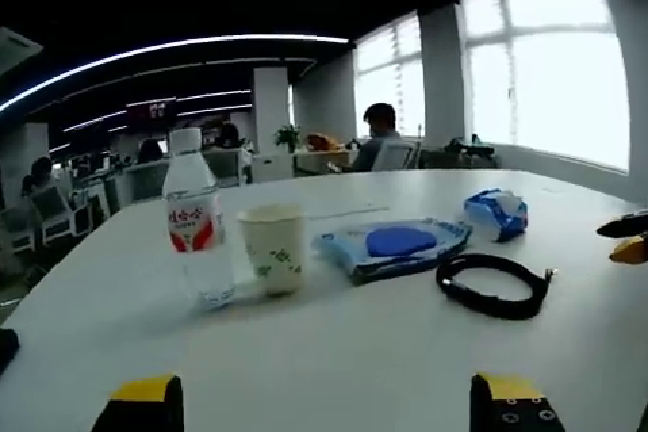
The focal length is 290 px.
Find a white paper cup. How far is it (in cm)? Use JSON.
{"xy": [273, 229], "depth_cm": 26.5}
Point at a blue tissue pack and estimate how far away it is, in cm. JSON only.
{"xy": [498, 209], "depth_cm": 43.1}
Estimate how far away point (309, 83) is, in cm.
592.0
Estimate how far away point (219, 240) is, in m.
0.259
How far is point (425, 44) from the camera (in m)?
2.891
